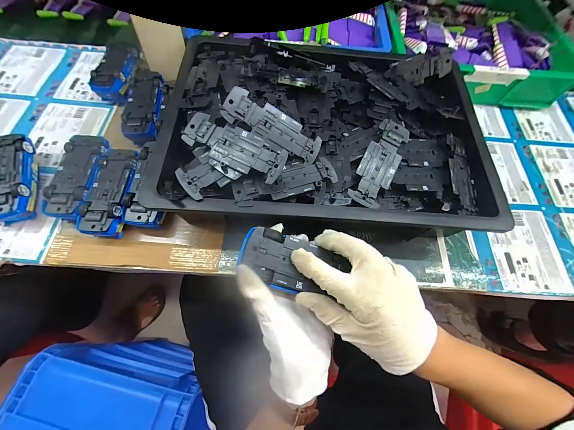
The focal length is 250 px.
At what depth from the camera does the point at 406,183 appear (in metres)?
0.334

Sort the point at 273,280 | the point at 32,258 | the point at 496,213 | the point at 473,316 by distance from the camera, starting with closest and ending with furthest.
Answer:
the point at 273,280, the point at 496,213, the point at 32,258, the point at 473,316

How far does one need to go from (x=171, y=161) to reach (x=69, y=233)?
0.645 ft

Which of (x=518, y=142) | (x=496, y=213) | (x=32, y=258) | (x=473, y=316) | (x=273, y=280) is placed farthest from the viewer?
(x=473, y=316)

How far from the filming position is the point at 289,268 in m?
0.240

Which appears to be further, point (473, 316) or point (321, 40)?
point (473, 316)

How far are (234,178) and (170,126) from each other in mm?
121

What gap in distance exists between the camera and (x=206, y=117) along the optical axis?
29.9 centimetres

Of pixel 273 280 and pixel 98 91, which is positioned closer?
pixel 273 280

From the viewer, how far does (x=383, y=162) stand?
12.91 inches

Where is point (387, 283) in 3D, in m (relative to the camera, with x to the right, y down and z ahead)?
(0.087, 0.060, 0.212)

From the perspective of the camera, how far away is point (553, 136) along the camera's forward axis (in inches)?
19.73

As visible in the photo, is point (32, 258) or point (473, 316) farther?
point (473, 316)

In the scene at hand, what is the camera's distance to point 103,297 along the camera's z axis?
778mm

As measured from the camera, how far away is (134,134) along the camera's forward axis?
39.0 cm

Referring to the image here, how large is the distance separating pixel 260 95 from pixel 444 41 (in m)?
0.408

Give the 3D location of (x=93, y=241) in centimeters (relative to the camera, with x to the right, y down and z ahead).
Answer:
(-27.6, 3.8, 34.9)

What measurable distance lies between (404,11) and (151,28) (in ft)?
1.585

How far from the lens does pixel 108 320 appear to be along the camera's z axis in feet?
2.621

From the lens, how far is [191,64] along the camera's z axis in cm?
37.8

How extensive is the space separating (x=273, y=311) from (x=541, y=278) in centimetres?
43.0

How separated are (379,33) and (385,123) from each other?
259 mm

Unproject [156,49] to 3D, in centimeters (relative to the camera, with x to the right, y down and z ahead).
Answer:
(-22.6, -28.7, 42.5)
